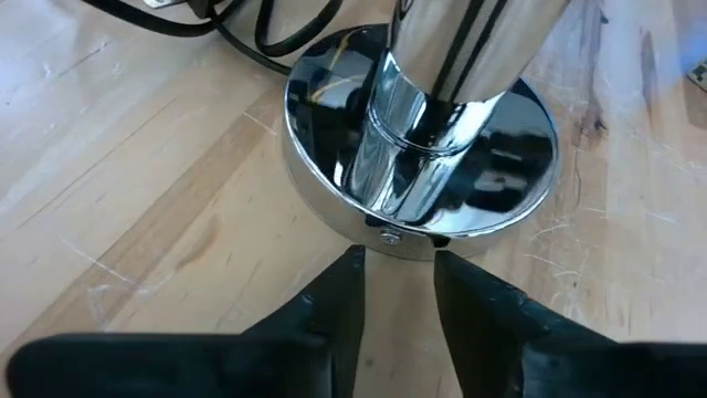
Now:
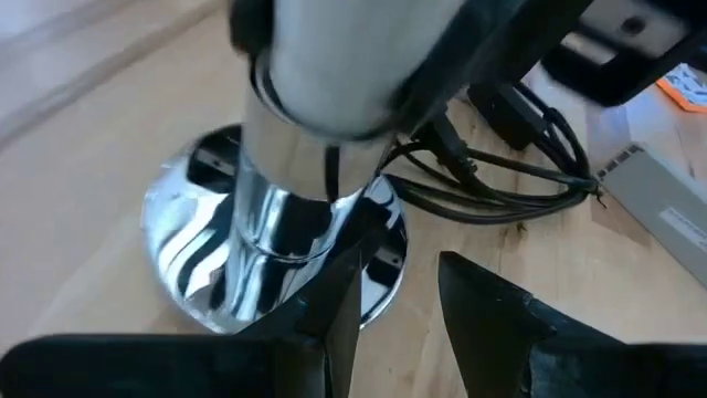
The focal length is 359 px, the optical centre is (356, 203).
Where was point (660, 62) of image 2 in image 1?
moved
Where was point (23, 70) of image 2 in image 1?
out of view
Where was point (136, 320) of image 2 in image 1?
[121, 210]
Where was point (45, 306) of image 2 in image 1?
[6, 191]
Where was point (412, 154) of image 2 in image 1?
hidden
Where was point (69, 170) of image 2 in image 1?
[35, 41]
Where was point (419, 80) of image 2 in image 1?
moved
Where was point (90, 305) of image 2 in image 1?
[63, 192]
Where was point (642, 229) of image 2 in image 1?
out of view
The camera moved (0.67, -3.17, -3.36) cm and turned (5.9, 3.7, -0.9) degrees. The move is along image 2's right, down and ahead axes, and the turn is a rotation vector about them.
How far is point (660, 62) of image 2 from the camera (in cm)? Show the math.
Match in image 1: it moved, so can't triangulate
Estimated depth ≈ 12.1 cm
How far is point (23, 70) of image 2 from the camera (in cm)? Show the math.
Match in image 1: out of view, so can't triangulate
Estimated depth ≈ 17.9 cm
